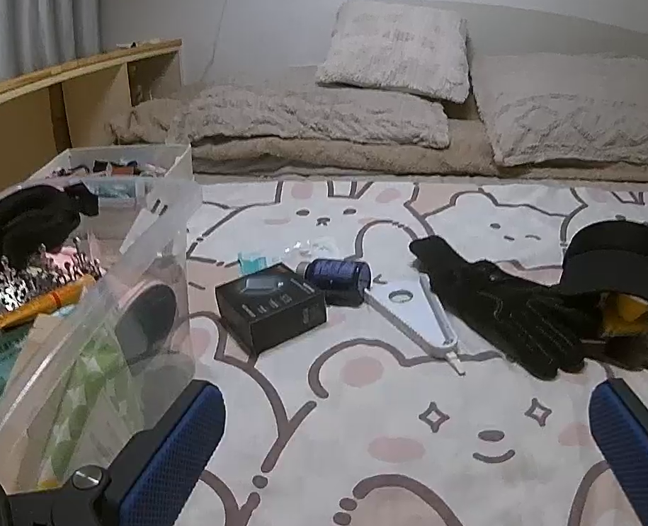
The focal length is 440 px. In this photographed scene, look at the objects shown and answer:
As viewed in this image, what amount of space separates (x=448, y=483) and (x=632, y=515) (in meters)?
0.16

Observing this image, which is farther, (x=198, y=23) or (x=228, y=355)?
(x=198, y=23)

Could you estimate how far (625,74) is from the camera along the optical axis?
0.93 m

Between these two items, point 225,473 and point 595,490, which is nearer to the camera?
point 595,490

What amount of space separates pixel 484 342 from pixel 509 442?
0.14m

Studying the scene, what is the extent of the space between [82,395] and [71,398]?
1.3 centimetres

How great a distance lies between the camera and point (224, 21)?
126.1 cm

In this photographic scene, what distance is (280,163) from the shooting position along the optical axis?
985 millimetres

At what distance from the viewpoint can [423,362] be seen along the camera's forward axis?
1.470 ft

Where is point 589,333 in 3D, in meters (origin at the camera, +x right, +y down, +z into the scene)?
(0.292, 0.081, 0.416)

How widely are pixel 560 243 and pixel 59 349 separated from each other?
690 mm

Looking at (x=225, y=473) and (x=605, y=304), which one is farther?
(x=605, y=304)

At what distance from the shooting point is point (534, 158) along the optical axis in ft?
2.93

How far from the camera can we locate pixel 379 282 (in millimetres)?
592

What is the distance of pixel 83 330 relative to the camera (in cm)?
22.3

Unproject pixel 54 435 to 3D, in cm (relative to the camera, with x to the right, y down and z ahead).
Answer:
(-16.0, 9.6, 20.2)

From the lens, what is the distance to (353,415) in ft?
1.30

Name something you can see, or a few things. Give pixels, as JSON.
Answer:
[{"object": "clear bin", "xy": [154, 226]}]
